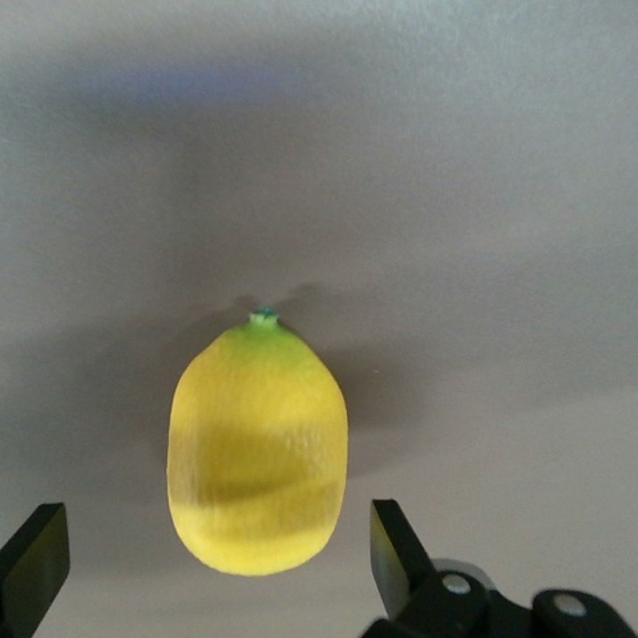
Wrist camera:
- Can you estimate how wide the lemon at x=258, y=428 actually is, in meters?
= 0.058
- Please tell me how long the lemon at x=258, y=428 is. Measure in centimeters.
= 8.7
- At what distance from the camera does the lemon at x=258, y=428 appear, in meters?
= 0.150
